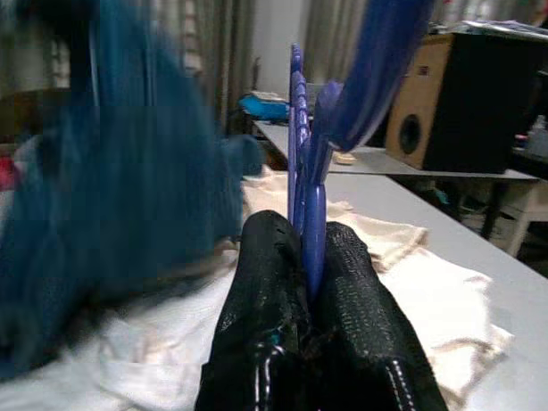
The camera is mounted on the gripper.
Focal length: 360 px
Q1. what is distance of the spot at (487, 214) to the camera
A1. 1013 mm.

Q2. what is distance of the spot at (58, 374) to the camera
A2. 242 mm.

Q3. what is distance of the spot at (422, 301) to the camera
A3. 324 mm.

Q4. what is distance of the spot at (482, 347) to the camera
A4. 298 mm.

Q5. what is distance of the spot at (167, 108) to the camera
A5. 226 mm.

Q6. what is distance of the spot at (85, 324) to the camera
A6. 279 mm.

